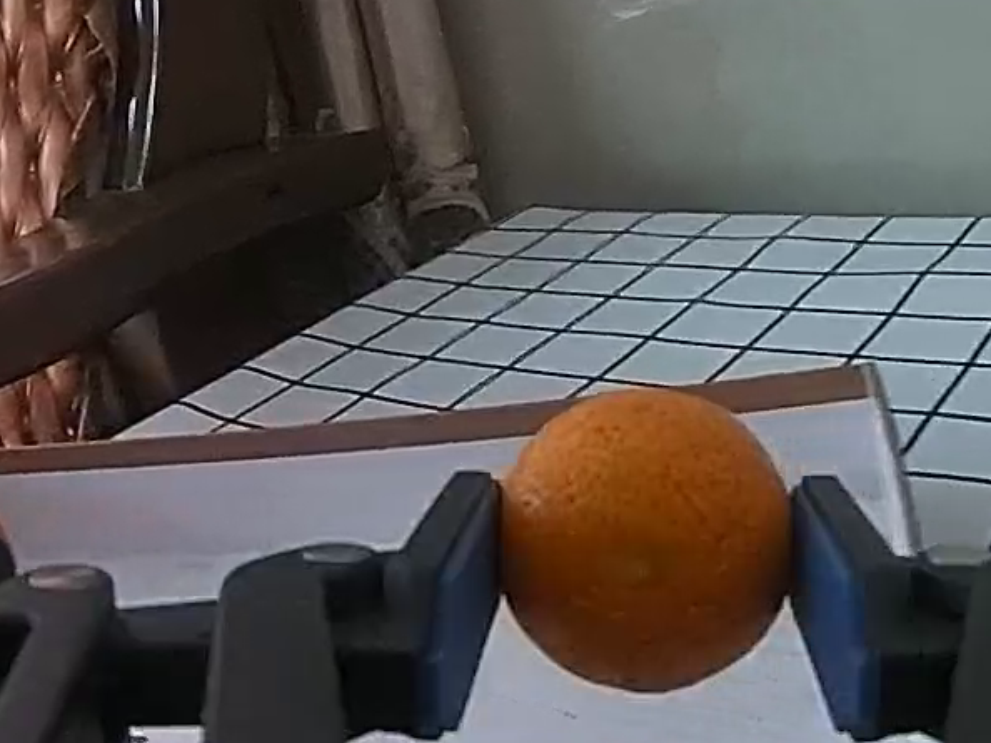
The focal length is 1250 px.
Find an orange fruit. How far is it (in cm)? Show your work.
Pixel: (644, 516)
Endpoints: (645, 389), (645, 692)
Span in pixels = 692 - 389 = 303 px
True span ≈ 3.3 cm
Distance = focal length * true span / span in pixels = 1250 * 3.3 / 303 = 13.6 cm
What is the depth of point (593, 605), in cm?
12.3
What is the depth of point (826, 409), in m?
0.350
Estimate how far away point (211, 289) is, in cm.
66.1
